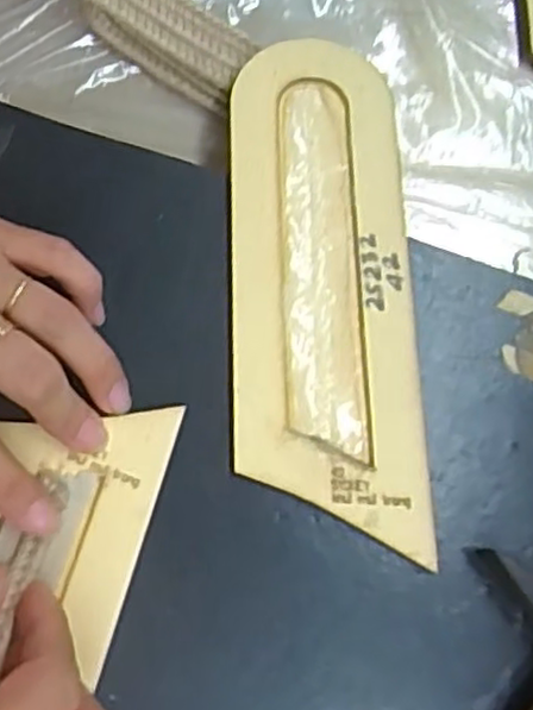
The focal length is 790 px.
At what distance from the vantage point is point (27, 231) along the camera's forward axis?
28.1cm

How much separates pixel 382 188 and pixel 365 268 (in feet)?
0.114

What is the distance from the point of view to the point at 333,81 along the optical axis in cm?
33.2

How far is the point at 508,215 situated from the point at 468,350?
7.0cm

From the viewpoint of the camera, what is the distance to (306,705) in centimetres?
30.1

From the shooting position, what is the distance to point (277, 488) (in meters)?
0.307

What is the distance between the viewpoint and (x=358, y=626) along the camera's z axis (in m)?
0.308

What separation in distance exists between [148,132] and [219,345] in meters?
0.103

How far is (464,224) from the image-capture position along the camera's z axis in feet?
1.169

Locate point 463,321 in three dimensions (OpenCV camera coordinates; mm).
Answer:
(74, -16, 329)

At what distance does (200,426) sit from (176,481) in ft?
0.069

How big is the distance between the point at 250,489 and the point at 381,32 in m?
0.218

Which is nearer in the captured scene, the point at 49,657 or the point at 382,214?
the point at 49,657

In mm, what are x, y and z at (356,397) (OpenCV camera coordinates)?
(32, 13, 318)

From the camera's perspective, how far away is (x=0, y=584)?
277mm

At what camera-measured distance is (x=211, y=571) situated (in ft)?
0.993

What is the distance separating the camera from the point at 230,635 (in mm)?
301

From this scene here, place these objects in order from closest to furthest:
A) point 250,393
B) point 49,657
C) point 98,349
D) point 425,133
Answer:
point 49,657
point 98,349
point 250,393
point 425,133

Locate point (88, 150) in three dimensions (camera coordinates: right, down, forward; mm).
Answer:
(-74, -85, 318)

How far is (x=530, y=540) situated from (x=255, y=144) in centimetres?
17.5

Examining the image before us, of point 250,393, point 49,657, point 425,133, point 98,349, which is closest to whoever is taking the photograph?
point 49,657

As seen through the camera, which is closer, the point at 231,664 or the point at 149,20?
the point at 231,664

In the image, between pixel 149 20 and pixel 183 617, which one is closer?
pixel 183 617
